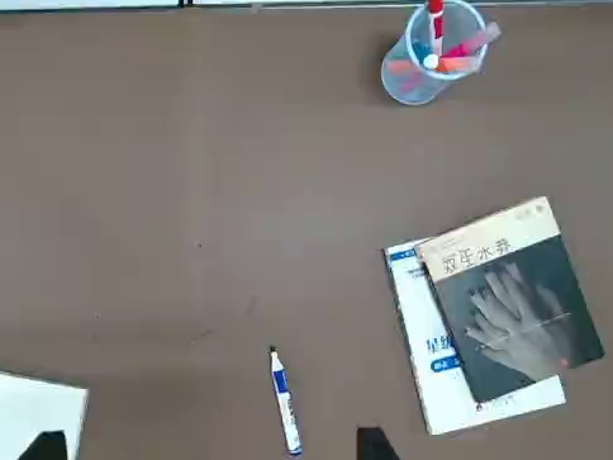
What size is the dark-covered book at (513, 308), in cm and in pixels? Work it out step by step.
True size: about 20.7 cm
Edges: (480, 219), (541, 379)
Size in pixels = sqrt((541 - 480)^2 + (379 - 219)^2) = 171 px
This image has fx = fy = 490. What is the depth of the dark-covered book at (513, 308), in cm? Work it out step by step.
Depth = focal length * true size / size in pixels = 490 * 20.7 / 171 = 59.3 cm
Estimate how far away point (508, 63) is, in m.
0.624
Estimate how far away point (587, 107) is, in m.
0.622
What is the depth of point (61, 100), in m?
0.619
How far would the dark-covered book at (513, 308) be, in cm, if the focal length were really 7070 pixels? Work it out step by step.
Depth = focal length * true size / size in pixels = 7070 * 20.7 / 171 = 855.8 cm
